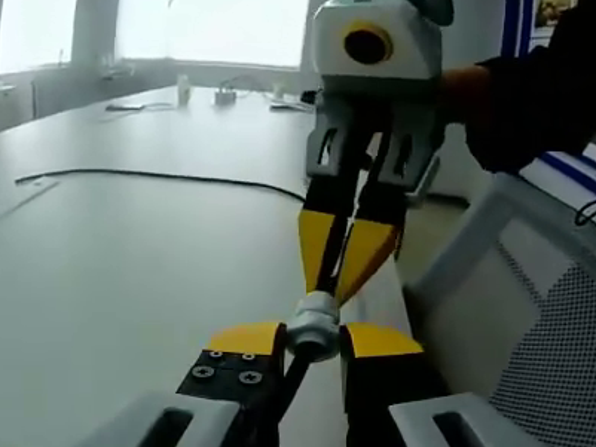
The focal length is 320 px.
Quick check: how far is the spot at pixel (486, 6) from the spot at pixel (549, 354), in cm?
244.8 cm
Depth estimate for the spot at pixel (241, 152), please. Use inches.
28.4 in
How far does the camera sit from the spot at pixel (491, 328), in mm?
221 mm
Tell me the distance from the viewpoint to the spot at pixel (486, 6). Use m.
1.552 m
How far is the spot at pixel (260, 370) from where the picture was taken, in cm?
8.3 cm
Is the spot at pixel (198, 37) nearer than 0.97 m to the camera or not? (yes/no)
No
